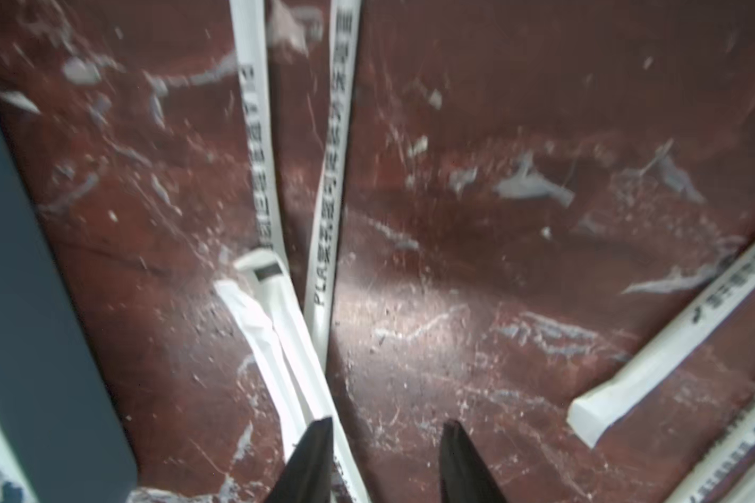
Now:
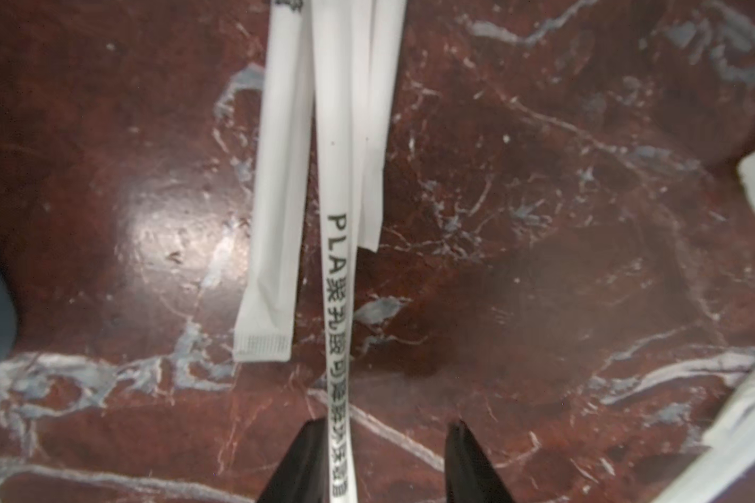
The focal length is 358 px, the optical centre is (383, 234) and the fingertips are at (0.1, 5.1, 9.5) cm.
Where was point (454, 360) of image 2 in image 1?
out of view
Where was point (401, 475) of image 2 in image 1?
out of view
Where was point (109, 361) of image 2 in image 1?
[184, 495]
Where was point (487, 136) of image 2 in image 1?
[393, 384]
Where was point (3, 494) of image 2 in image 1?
out of view
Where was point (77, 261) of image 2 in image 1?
[168, 442]
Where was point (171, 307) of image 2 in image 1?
[217, 468]
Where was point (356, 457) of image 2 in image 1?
out of view
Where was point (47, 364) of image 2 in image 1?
[151, 494]
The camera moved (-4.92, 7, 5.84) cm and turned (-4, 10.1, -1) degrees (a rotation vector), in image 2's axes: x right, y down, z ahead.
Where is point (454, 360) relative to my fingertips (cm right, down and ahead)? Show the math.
Match in image 1: out of view, so can't triangulate
Estimated depth ≈ 11.2 cm
Right of the camera ≈ 2.2 cm
Down from the camera ≈ 3.7 cm
From the fingertips = (right, down, depth) - fingertips = (2.2, 3.7, 11.2) - (0.1, 5.1, 9.5) = (2.1, -1.4, 1.7) cm
Between the fingers? no
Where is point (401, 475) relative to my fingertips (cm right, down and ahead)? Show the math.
Match in image 1: out of view, so can't triangulate
Estimated depth ≈ 12.5 cm
Right of the camera ≈ 0.6 cm
Down from the camera ≈ 7.9 cm
From the fingertips = (right, down, depth) - fingertips = (0.6, 7.9, 12.5) - (0.1, 5.1, 9.5) = (0.5, 2.8, 3.0) cm
Between the fingers? no
